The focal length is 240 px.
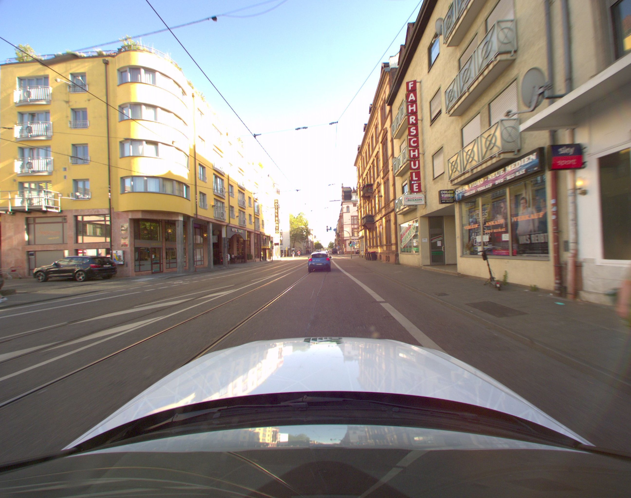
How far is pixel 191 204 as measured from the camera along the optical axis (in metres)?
21.4

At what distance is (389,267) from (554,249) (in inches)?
484

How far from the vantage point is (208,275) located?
19144mm

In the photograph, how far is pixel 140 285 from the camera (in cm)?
1418

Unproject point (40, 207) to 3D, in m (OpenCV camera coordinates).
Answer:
(-20.30, -2.88, 17.15)

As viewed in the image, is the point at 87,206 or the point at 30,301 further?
the point at 87,206

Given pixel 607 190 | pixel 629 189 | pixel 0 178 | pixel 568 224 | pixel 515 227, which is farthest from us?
pixel 0 178

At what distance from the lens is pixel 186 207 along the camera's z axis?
20290 millimetres

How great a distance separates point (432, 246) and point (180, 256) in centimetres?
1934

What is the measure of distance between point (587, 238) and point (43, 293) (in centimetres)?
2065

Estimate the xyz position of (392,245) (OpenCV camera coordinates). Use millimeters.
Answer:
(6353, -184, 20757)

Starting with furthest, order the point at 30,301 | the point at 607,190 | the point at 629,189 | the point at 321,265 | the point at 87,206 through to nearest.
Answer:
the point at 87,206 > the point at 321,265 > the point at 30,301 > the point at 607,190 > the point at 629,189

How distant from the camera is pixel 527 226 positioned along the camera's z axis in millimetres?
7203

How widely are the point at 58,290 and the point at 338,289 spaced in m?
14.6

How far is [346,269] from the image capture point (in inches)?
771

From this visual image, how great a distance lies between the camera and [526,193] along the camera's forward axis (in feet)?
23.6

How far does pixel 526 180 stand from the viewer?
706 cm

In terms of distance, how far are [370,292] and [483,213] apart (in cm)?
547

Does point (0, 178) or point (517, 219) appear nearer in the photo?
point (517, 219)

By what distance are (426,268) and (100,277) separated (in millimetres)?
21035

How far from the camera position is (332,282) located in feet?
37.0

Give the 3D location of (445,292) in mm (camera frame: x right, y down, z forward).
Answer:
(4075, 1428, 7673)

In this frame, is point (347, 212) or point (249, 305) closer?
point (249, 305)
